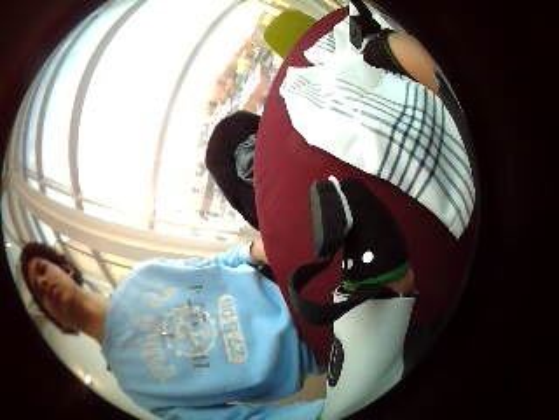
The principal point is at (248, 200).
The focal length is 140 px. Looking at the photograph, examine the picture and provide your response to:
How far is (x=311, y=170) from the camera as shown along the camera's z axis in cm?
17.2

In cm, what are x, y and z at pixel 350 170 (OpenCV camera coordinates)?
(11.3, -3.4, 12.5)

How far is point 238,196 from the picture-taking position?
648 mm

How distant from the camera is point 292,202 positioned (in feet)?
0.66

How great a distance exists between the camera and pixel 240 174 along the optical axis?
64.3 cm

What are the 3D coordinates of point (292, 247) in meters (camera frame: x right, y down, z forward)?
(0.066, 0.069, 0.188)

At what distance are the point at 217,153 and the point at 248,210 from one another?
335 millimetres

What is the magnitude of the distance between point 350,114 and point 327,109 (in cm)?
3.8

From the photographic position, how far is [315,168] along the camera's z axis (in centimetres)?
16.7

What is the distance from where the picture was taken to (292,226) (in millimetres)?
194

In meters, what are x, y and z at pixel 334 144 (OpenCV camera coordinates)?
(0.102, -0.067, 0.135)

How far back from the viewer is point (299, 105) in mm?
182

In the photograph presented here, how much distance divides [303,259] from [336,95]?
220mm

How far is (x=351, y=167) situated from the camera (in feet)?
0.41

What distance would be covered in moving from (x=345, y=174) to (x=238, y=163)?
566 millimetres

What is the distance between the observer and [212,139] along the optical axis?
2.158 ft
